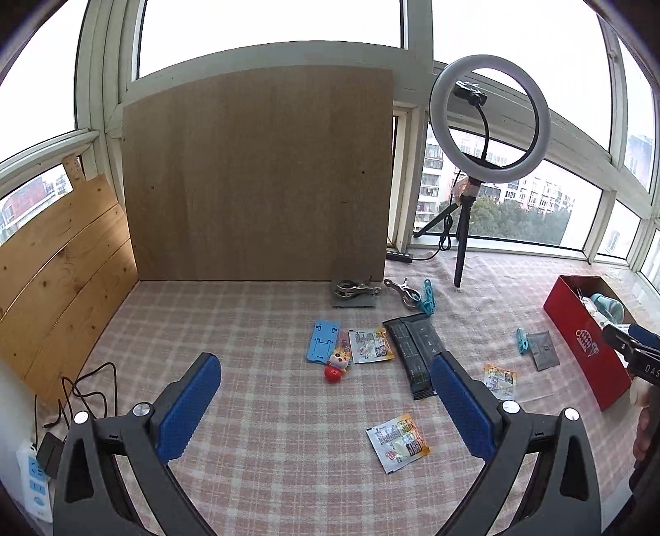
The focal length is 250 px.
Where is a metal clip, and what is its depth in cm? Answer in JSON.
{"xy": [347, 289], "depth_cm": 43.4}
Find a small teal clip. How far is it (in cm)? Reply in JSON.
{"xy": [427, 304], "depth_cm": 42.1}
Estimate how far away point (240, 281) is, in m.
0.487
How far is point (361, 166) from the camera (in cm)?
40.2
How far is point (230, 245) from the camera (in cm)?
45.5
